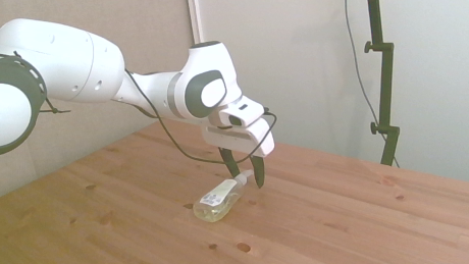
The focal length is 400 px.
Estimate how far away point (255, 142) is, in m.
0.828
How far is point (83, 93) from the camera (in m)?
0.572
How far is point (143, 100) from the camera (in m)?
0.798
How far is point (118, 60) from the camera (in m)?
0.602
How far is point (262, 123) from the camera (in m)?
0.828
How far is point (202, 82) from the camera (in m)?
0.749
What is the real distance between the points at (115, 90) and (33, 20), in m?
0.151
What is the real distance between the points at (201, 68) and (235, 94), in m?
0.107
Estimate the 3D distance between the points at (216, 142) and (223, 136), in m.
0.040
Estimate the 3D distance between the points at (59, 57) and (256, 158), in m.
0.484
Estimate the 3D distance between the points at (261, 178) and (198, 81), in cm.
29.3
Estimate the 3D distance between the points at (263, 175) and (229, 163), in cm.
9.4
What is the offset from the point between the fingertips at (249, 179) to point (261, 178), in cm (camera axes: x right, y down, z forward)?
2.4, -1.5, -4.8
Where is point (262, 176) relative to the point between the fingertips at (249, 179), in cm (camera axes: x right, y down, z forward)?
2.7, -1.9, -4.6
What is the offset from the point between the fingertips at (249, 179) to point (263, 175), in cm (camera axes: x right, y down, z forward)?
2.9, -2.1, -4.4
